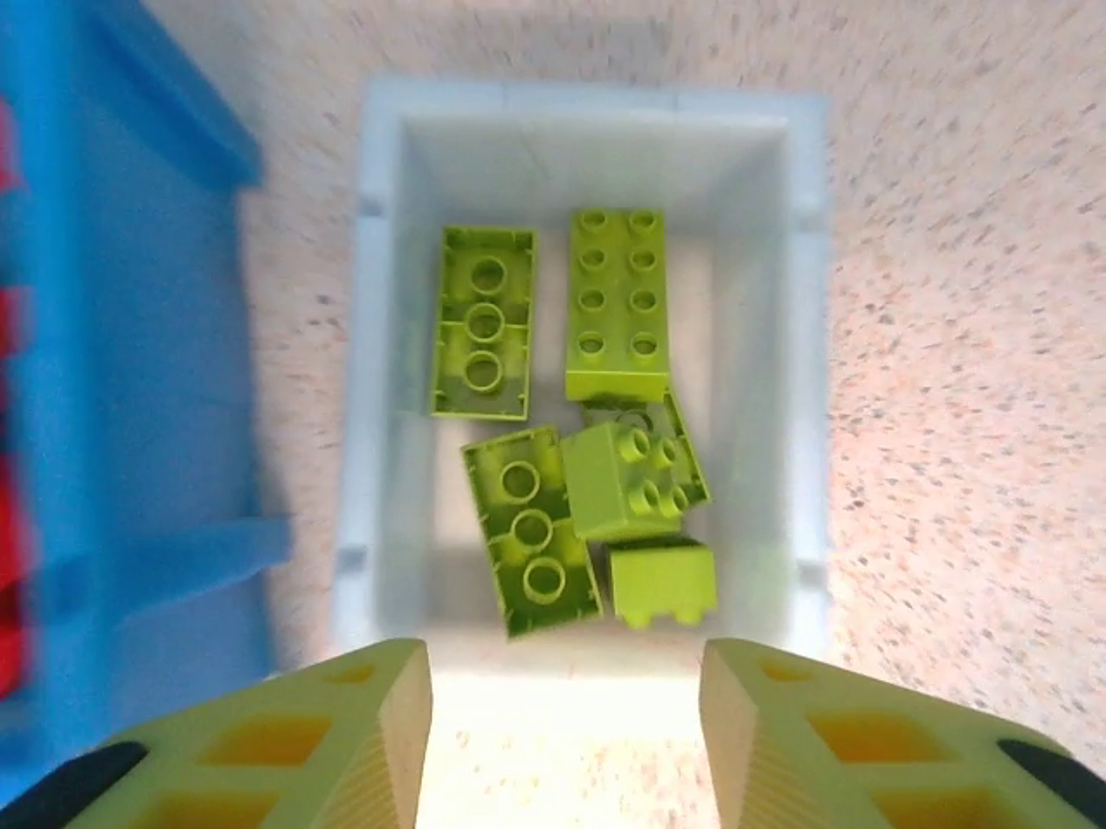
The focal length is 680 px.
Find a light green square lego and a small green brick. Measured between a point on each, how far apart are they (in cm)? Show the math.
Light green square lego: at (624, 491), depth ≈ 19.5 cm
Small green brick: at (543, 570), depth ≈ 21.7 cm
Difference in the image plane ≈ 3.6 cm
Depth difference = 21.7 − 19.5 = 2.2 cm
Distance = √(difference in the image plane² + depth difference²) = √(3.6² + 2.2²) = 4.2 cm
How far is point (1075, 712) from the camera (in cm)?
24.0
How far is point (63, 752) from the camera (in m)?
0.12
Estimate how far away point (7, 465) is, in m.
0.21
